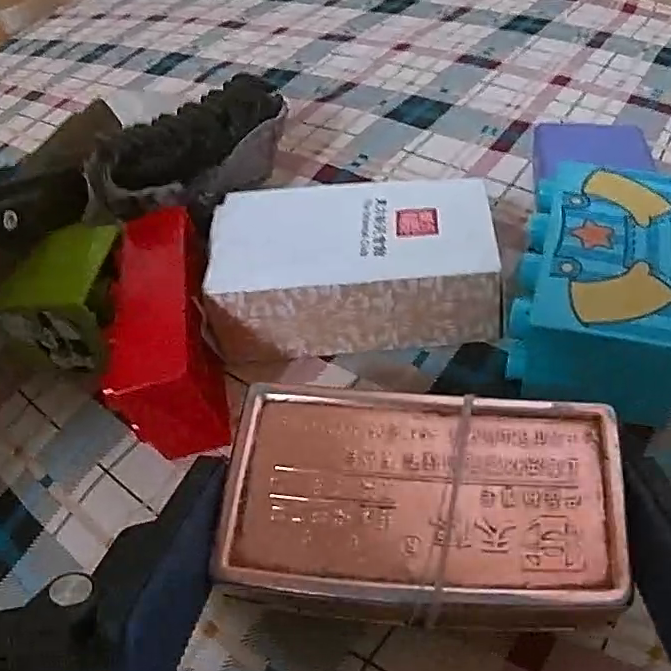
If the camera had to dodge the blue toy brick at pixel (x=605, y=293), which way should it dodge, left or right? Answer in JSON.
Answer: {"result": "left"}
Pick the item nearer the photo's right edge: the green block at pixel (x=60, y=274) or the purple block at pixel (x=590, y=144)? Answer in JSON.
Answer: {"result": "the purple block"}
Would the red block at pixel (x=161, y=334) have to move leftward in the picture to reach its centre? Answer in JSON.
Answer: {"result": "no"}
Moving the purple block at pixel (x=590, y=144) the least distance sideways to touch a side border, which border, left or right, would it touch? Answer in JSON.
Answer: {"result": "right"}
